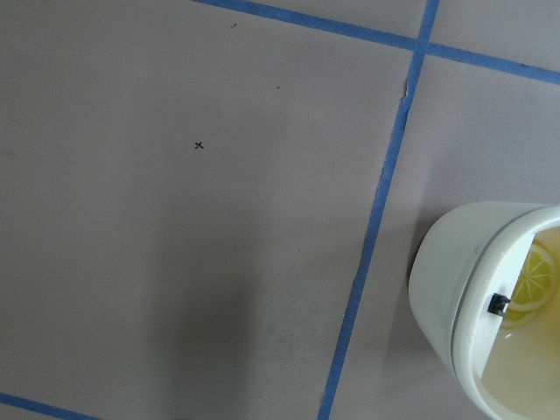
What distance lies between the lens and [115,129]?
14.20 inches

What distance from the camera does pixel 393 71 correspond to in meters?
0.347

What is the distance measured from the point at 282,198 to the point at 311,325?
0.118 meters

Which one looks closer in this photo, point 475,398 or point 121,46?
point 475,398

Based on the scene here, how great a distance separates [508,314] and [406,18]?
0.881 ft

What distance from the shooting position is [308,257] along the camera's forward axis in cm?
36.2

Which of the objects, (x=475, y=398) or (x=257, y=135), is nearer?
(x=475, y=398)

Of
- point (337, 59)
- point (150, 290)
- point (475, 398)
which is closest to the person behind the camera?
point (475, 398)

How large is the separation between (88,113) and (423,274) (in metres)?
0.316

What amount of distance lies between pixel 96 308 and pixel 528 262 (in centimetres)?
38.6

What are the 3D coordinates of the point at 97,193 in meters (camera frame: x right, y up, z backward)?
(-0.166, 0.013, -0.366)

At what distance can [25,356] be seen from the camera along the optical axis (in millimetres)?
380

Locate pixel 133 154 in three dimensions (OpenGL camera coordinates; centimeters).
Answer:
(-13.2, 4.8, -36.2)

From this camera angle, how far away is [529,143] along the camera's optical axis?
1.137 feet

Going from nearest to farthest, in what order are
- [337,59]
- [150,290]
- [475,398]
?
1. [475,398]
2. [337,59]
3. [150,290]

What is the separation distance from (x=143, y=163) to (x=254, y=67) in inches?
5.08

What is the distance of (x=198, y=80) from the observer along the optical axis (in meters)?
0.354

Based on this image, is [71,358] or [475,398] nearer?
[475,398]

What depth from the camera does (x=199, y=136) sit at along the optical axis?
1.174ft

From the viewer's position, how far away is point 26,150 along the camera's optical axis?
0.365 meters

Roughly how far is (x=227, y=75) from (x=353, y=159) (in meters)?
0.133

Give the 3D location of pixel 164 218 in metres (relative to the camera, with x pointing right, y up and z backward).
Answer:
(-0.106, -0.009, -0.365)

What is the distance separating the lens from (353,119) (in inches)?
13.83
